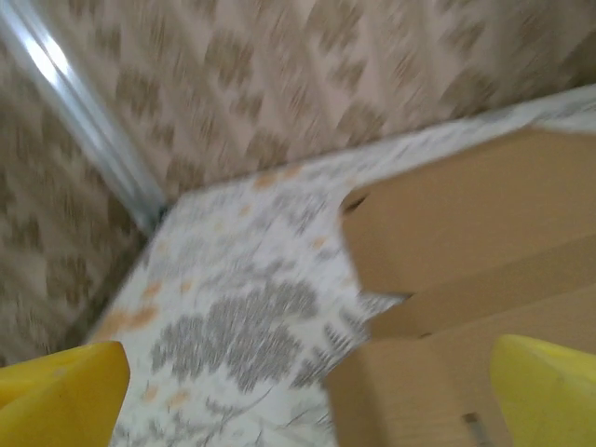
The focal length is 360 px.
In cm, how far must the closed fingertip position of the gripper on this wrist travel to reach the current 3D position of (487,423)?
15.6

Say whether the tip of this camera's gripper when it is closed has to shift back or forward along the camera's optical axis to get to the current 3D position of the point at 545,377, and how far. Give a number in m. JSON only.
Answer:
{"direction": "back", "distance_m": 0.021}

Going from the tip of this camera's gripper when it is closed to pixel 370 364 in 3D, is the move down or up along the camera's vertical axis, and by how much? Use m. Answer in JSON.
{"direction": "down", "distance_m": 0.046}

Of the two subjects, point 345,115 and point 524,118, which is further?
point 345,115

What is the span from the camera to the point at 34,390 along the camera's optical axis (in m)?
0.068

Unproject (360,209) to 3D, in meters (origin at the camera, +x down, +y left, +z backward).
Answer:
(-0.016, -0.063, -0.382)

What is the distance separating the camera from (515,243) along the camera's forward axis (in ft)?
0.889

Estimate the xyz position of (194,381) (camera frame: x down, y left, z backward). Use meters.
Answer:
(0.122, 0.083, -0.279)

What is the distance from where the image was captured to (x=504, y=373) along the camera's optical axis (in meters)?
0.087

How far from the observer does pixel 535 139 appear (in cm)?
35.7

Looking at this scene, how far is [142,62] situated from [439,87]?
0.391 m

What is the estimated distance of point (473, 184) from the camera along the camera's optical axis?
34.0cm

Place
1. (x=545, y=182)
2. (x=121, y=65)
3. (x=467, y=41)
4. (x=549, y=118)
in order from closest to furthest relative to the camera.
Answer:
(x=545, y=182) → (x=549, y=118) → (x=467, y=41) → (x=121, y=65)

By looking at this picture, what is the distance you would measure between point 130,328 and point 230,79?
0.330 m

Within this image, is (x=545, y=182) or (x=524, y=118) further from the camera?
(x=524, y=118)

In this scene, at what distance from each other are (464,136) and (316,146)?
0.198 meters

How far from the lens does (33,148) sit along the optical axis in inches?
17.17

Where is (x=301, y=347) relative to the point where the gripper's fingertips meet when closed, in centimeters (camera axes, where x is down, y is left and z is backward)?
(5.8, 0.2, -17.7)

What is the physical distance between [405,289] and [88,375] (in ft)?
0.768

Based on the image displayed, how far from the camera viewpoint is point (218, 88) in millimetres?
491

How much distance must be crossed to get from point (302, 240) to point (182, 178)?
292mm

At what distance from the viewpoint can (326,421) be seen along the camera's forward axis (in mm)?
222

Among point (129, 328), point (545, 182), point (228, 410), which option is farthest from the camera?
point (129, 328)

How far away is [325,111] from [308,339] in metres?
0.330

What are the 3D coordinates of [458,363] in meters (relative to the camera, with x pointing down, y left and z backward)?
(0.084, -0.094, -0.216)

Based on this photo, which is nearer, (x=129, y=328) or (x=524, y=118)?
(x=129, y=328)

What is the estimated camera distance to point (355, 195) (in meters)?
0.405
